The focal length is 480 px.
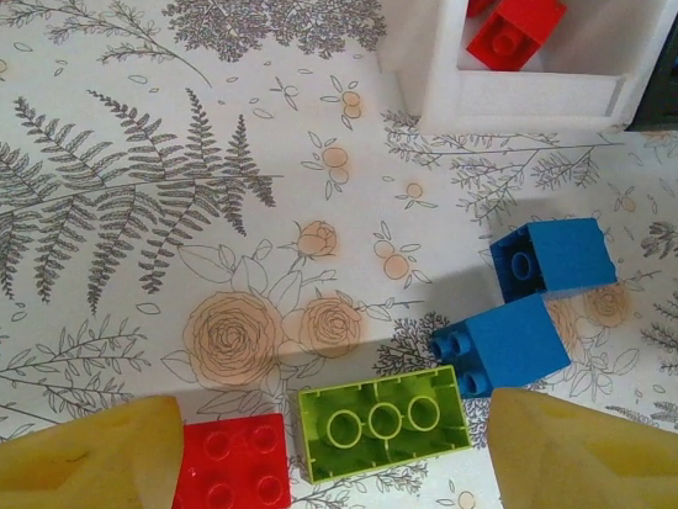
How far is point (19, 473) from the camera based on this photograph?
69 mm

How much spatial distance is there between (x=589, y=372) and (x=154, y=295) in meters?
0.205

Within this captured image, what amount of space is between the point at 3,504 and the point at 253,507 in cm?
11.6

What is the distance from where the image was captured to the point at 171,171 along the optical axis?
0.211 meters

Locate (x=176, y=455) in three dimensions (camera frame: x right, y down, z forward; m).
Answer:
(-0.031, 0.039, 0.092)

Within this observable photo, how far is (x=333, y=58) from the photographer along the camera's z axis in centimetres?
25.4

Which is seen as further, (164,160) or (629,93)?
(629,93)

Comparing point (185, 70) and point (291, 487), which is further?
point (185, 70)

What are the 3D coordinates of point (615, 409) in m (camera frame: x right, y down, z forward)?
(0.132, 0.074, 0.233)

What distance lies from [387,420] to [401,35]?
180 mm

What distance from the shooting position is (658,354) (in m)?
0.250

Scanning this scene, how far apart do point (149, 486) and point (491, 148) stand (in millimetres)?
237

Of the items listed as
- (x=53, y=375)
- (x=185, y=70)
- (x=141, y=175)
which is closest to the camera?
(x=53, y=375)

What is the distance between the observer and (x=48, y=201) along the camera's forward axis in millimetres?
193

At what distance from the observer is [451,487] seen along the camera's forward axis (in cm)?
20.1

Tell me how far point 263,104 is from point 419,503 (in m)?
0.192

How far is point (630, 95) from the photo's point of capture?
0.242m

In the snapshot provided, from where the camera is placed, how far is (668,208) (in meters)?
0.284

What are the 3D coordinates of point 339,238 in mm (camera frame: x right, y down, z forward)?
(0, -8, 222)

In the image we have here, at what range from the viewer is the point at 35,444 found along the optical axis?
0.237 ft

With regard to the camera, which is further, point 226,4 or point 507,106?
point 226,4

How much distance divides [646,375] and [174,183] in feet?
0.810

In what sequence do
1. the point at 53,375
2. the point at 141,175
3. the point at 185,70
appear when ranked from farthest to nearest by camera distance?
1. the point at 185,70
2. the point at 141,175
3. the point at 53,375
